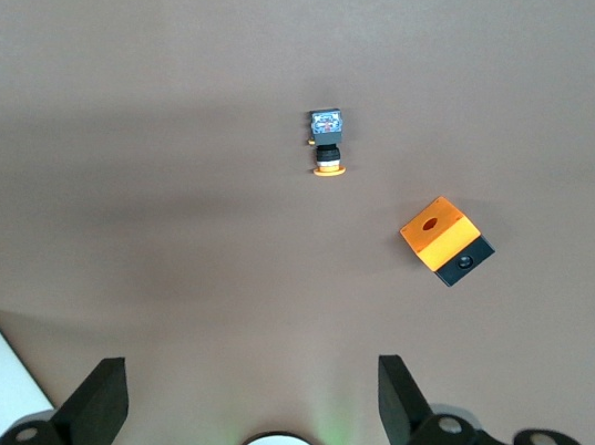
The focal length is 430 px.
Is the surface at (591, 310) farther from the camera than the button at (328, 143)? Yes.
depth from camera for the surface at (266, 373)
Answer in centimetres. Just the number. 65.2
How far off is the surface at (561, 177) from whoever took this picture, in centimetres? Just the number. 56.2
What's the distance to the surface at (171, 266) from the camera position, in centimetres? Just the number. 57.6
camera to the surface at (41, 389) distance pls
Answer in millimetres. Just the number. 636
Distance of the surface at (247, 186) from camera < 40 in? Yes.
